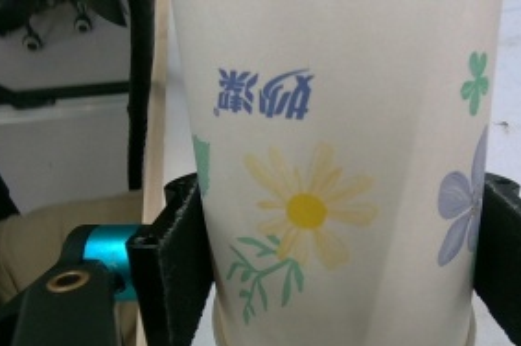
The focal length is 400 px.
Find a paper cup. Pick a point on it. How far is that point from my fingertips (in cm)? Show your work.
Where the fingertips would meet: at (336, 243), depth ≈ 11.2 cm
Paper cup: at (339, 87), depth ≈ 6.5 cm
Forward = object depth - fingertip depth = 6.5 - 11.2 = -4.7 cm
Right of the fingertips ≈ -0.3 cm
Down from the fingertips ≈ -2.8 cm
Total distance = √(forward² + right² + down²) = √((-4.7)² + (-0.3)² + (-2.8)²) = 5.5 cm
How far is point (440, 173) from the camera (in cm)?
7.5
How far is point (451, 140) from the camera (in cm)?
7.4
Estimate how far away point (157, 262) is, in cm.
7.6
